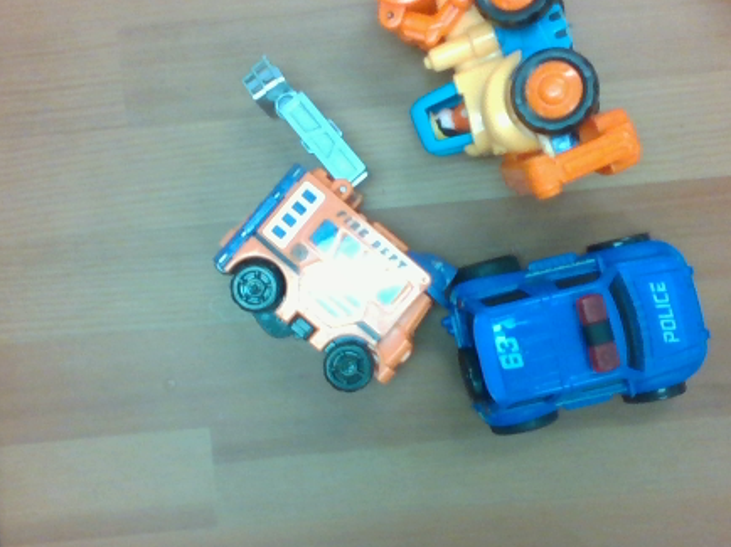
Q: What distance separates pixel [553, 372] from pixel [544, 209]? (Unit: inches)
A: about 3.4 in
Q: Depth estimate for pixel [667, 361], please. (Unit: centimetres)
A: about 35.0 cm
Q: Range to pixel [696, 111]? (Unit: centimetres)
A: about 41.2 cm
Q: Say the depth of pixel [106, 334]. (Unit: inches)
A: about 16.0 in
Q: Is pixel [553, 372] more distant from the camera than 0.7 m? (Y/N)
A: N
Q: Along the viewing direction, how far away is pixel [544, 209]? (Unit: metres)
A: about 0.410 m
